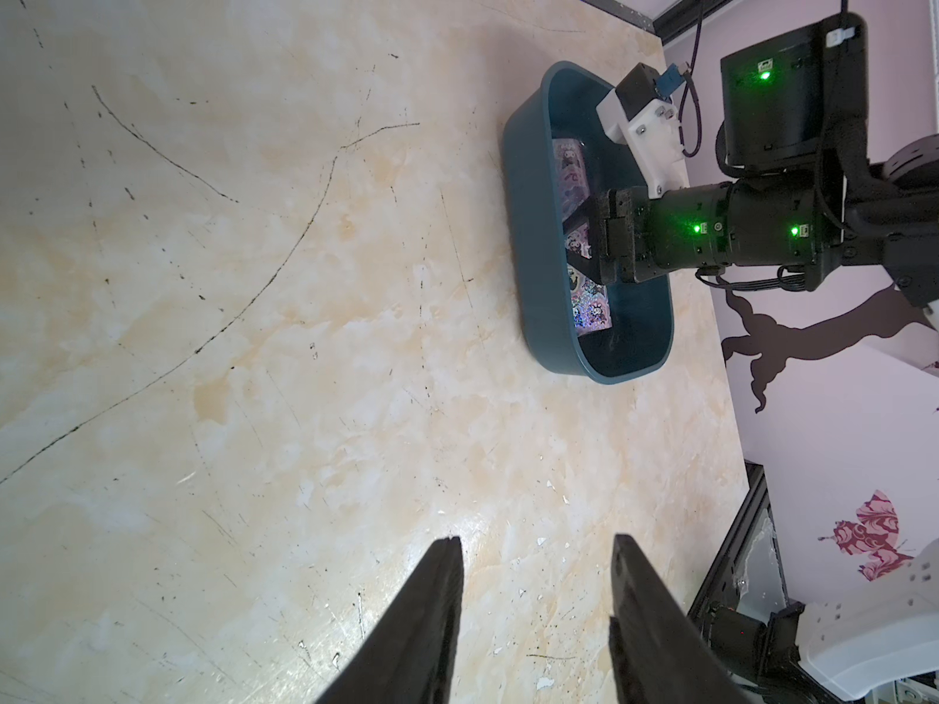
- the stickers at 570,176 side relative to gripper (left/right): right
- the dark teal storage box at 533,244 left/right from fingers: 0.005 m right
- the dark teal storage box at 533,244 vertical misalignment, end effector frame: 0.010 m up
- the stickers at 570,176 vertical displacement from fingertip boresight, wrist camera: 0.045 m up
